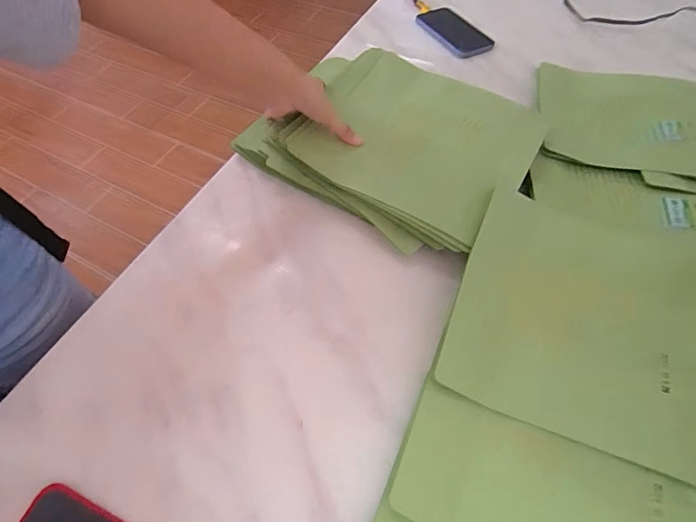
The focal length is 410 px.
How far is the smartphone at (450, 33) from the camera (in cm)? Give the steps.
Edge pixels: (425, 12), (483, 54)
Actual size across the line of sight ~ 12.7 cm
Size in pixels = sqrt((483 - 425)**2 + (54 - 12)**2) = 72 px
Depth = focal length * actual size / size in pixels = 410 * 12.7 / 72 = 72.3 cm
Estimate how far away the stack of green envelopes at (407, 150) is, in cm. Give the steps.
Edge pixels: (247, 128), (467, 254)
Actual size across the line of sight ~ 32.8 cm
Size in pixels = sqrt((467 - 247)**2 + (254 - 128)**2) = 254 px
Depth = focal length * actual size / size in pixels = 410 * 32.8 / 254 = 52.9 cm
